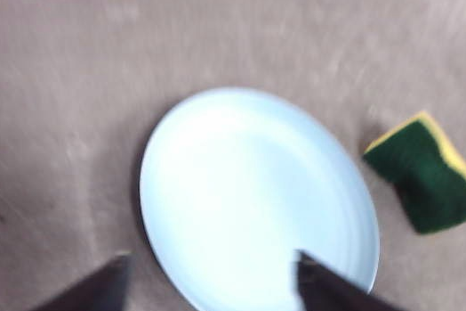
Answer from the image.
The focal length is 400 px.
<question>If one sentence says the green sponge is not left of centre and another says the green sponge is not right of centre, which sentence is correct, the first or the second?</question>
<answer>the first</answer>
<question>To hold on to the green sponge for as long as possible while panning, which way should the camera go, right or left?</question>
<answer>right</answer>
